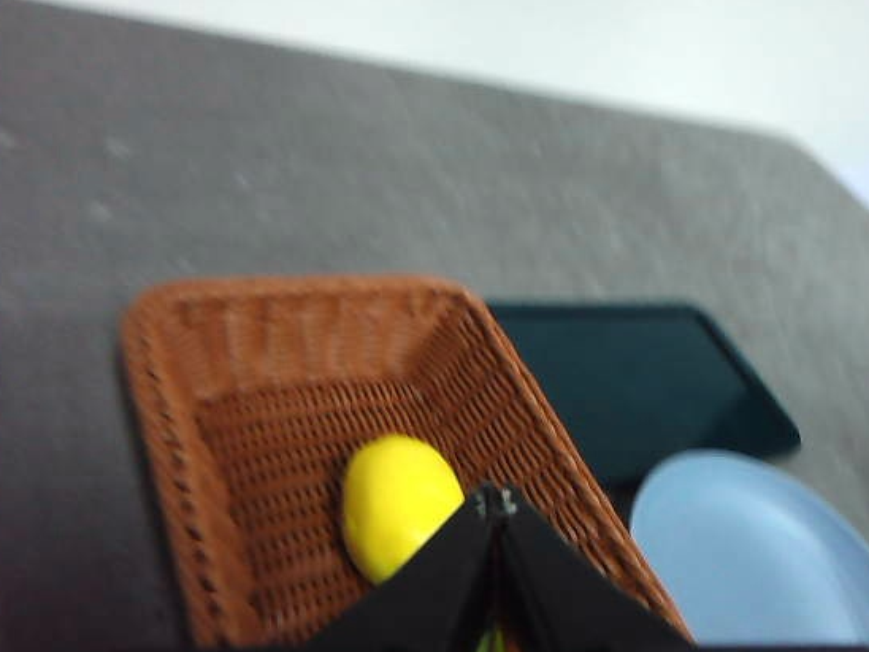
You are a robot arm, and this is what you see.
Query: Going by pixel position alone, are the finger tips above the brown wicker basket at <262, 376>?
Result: No.
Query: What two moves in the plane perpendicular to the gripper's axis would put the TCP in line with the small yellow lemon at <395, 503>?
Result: Go 43 millimetres left and 95 millimetres down.
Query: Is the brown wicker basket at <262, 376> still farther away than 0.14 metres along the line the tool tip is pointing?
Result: Yes.
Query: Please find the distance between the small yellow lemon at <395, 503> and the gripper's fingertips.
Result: 188 millimetres away.
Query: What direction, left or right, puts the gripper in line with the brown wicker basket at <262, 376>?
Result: The brown wicker basket at <262, 376>? left.
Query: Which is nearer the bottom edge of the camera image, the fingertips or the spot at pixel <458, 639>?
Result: The spot at pixel <458, 639> is closer to the bottom edge than the fingertips.
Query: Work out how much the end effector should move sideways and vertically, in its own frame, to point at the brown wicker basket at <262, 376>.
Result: You'd move 126 millimetres left and 71 millimetres down.
